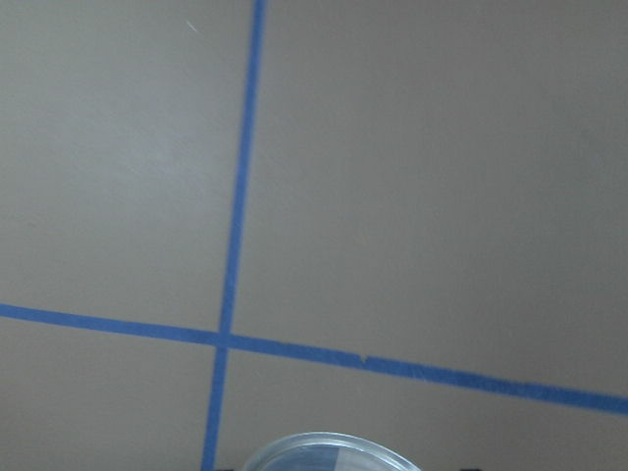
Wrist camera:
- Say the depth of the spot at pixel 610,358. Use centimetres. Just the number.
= 27.4
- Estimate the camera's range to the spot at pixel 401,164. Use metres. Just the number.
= 0.320
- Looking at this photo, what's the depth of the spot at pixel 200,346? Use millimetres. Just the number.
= 337
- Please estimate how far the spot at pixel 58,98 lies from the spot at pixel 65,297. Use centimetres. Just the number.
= 17.4
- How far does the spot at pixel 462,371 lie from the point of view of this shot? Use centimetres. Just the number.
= 29.3
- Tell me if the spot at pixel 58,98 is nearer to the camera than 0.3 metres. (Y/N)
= N
